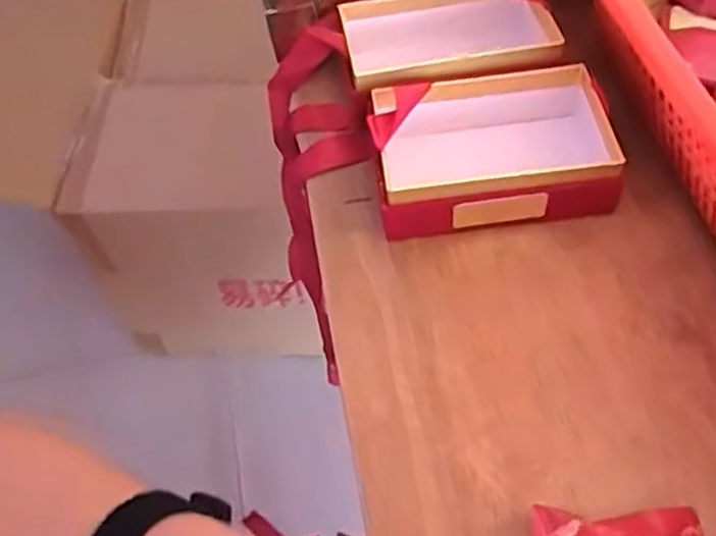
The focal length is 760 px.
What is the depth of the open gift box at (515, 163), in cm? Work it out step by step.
Edges: (376, 168), (615, 137)
Real span ≈ 14.8 cm
Span in pixels = √((615 − 376)² + (168 − 137)²) = 241 px
Distance = focal length × real span ÷ span in pixels = 760 × 14.8 ÷ 241 = 46.7 cm
